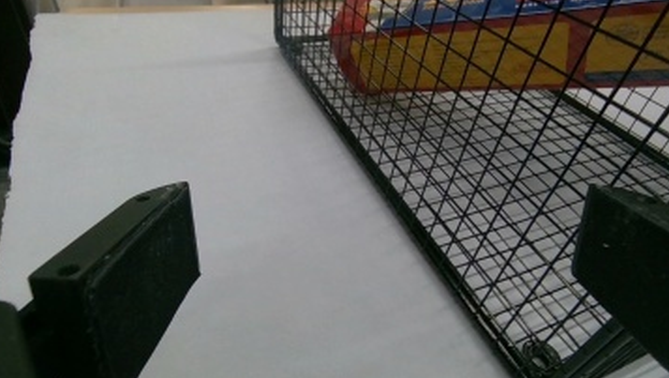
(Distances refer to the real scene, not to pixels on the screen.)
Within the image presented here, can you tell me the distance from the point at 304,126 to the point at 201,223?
10.8 centimetres

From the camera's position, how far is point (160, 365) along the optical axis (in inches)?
5.91

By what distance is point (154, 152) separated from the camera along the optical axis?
0.804 feet

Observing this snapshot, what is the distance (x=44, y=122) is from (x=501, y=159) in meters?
0.299

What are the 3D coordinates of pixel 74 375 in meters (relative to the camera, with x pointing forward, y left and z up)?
(0.063, 0.040, -0.029)

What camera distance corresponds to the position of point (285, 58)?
364mm

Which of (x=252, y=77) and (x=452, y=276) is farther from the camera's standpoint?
(x=252, y=77)

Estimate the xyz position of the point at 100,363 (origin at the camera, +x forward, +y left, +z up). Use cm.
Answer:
(6.3, 3.6, -2.7)

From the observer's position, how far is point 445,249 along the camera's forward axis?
20.6 centimetres

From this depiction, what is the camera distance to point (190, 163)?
0.240 m

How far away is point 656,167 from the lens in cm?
29.0

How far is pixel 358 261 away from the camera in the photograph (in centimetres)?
19.6

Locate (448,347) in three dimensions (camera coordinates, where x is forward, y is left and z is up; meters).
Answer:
(0.165, -0.047, -0.065)

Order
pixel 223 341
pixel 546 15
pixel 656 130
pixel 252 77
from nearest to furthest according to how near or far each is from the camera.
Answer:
pixel 656 130
pixel 223 341
pixel 546 15
pixel 252 77

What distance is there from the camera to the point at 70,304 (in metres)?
0.059

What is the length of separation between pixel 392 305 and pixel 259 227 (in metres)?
0.077

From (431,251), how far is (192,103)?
0.197 meters

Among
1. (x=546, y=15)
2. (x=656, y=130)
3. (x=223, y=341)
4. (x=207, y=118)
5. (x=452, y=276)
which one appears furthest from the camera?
(x=207, y=118)

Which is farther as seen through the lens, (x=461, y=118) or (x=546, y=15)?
(x=461, y=118)

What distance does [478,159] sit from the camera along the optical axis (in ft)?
0.896

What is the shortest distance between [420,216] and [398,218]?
0.013 metres
